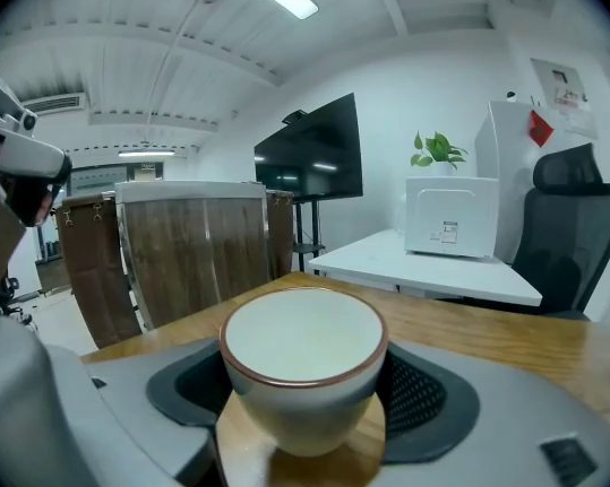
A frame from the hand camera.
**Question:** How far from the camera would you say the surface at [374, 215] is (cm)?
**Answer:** 150.4 centimeters

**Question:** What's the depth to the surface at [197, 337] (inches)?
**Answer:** 8.6 inches

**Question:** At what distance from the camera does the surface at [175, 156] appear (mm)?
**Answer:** 3610 millimeters

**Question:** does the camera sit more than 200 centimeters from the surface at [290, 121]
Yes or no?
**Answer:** No

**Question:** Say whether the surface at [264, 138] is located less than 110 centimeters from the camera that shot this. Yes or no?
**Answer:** No

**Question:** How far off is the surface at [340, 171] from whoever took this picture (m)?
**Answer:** 1.085 meters

